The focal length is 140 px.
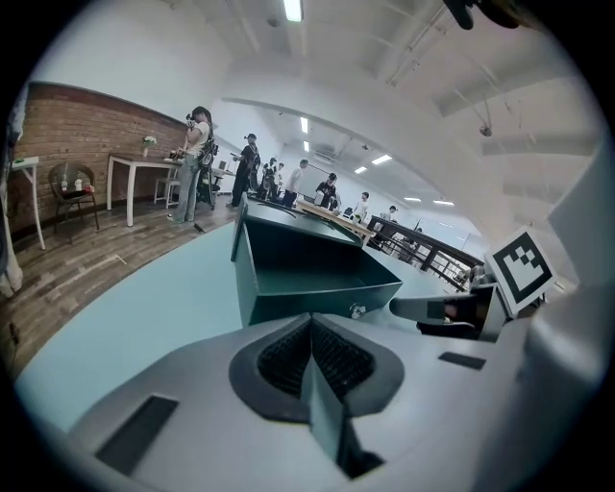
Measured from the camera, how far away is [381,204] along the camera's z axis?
16.772 feet

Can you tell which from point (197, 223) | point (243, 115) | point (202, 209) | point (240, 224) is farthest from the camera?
point (243, 115)

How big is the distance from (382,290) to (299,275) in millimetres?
129

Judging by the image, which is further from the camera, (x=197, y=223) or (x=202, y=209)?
(x=202, y=209)

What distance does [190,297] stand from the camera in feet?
0.377

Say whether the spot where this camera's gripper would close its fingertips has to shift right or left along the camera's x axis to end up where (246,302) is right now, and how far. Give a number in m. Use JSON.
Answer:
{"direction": "left", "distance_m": 0.058}

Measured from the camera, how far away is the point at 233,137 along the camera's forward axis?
291.5cm

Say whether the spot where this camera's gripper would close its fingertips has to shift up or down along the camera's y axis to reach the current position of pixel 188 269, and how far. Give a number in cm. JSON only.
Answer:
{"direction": "up", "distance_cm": 2.4}

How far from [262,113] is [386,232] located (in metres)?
4.792

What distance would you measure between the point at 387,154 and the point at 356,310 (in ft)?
9.578

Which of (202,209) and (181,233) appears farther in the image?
(202,209)

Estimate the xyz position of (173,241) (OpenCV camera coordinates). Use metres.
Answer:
(-1.420, -0.036, 1.203)

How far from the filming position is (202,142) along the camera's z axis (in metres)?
1.316

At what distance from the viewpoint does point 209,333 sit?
9.4cm

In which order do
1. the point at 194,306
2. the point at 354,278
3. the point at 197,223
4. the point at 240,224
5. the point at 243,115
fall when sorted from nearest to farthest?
the point at 194,306 → the point at 240,224 → the point at 354,278 → the point at 197,223 → the point at 243,115

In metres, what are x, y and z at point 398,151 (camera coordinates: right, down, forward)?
(1.531, -1.600, 1.985)

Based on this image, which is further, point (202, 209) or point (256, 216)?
point (202, 209)

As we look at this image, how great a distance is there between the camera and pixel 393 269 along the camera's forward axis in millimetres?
518

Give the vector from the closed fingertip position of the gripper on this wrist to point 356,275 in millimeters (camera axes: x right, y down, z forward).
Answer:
(92, 11, 184)

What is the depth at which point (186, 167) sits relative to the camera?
4.415 ft

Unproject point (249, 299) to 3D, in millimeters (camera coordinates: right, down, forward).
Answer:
(-44, 41, 100)

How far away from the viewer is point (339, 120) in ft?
6.192

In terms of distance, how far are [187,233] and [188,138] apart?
3.786 feet

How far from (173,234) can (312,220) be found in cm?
182.6

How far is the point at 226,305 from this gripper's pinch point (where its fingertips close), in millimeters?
92

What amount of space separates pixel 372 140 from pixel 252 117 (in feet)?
10.951

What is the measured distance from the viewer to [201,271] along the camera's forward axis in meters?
0.152
